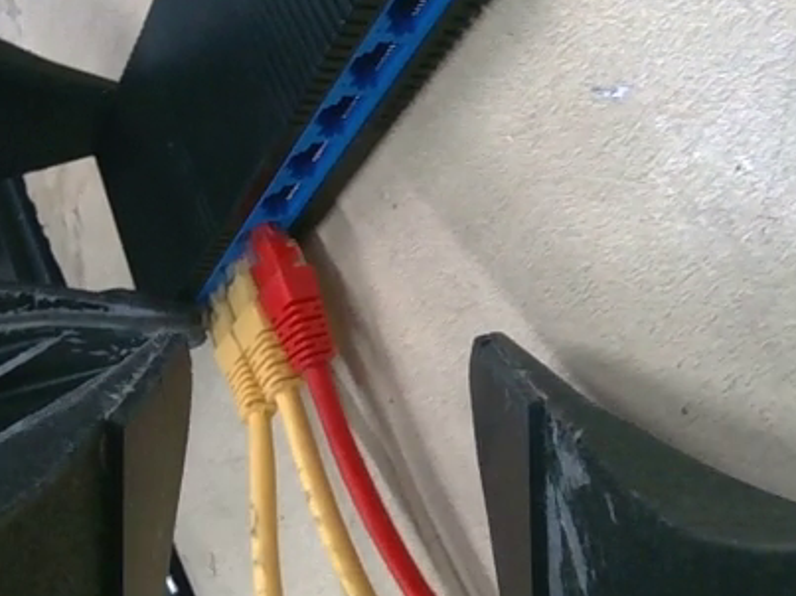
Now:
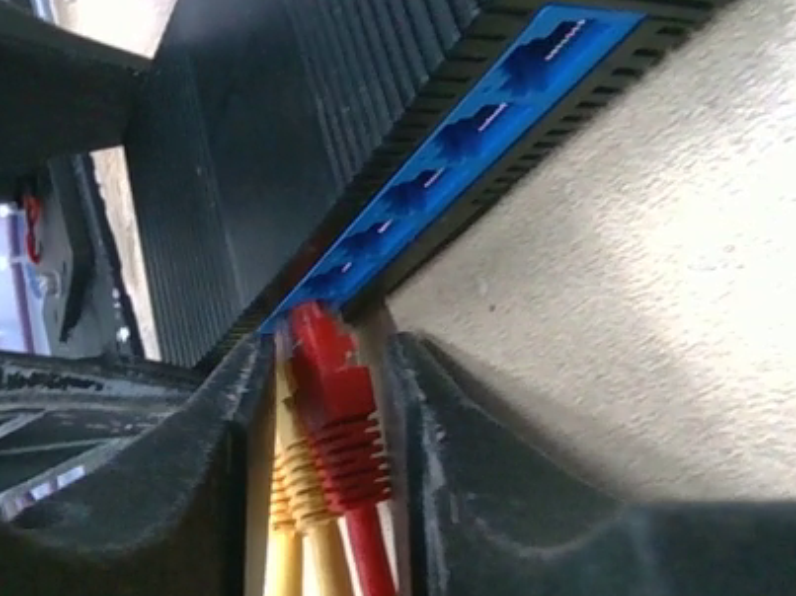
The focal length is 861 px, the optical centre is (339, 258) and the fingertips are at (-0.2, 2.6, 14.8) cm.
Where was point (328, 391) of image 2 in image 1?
[283, 284]
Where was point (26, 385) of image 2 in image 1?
[52, 307]
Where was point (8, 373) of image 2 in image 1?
[38, 299]
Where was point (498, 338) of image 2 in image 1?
[401, 226]
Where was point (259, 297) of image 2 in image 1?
[224, 225]
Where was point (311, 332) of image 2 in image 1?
[267, 245]
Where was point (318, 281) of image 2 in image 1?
[272, 201]
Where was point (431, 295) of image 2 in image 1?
[350, 212]
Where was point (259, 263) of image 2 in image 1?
[230, 192]
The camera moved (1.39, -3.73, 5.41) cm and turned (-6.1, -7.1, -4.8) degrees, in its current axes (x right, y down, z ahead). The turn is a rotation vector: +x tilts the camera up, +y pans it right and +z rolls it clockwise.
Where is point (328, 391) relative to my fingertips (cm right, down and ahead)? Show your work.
Same point in image 1: (283, 284)
Lens distortion: small
With the camera's turn undone = (283, 284) rotated by (6.1, 7.1, 4.8) degrees = (392, 192)
Disparity in y = 192 − 391 = -199 px
Pixels from centre = 192 − 258 = -66 px
Depth = (focal length × move down − pixels from centre × move ahead) / disparity = (861 × (-3.73) − (-66) × 5.41) / (-199) = (-3211.53 − (-357.06)) / (-199) = -2854.47 / (-199) = 14.3 cm
Right of the camera = (x − centre x) × depth / focal length = (328 − 339) × 14.3 / 861 = -0.2 cm
Down from the camera = (y − centre y) × depth / focal length = (391 − 258) × 14.3 / 861 = 2.2 cm
From the fingertips = (right, down, depth) − fingertips = (-0.2, 2.2, 14.3) − (-0.2, 2.6, 14.8) = (0.0, -0.4, -0.5) cm
Between the fingers? yes
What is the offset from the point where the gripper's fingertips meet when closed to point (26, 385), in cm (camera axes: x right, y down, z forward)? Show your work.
Same point in image 1: (52, 307)
Lens distortion: small
With the camera's turn undone = (52, 307) rotated by (6.1, 7.1, 4.8) degrees = (167, 196)
Disparity in y = 196 − 385 = -189 px
Pixels from centre = 196 − 258 = -62 px
Depth = (focal length × move down − pixels from centre × move ahead) / disparity = (861 × (-3.73) − (-62) × 5.41) / (-189) = (-3211.53 − (-335.42)) / (-189) = -2876.11 / (-189) = 15.2 cm
Right of the camera = (x − centre x) × depth / focal length = (26 − 339) × 15.2 / 861 = -5.5 cm
Down from the camera = (y − centre y) × depth / focal length = (385 − 258) × 15.2 / 861 = 2.2 cm
From the fingertips = (right, down, depth) − fingertips = (-5.5, 2.2, 15.2) − (-0.2, 2.6, 14.8) = (-5.3, -0.4, 0.4) cm
Between the fingers? no
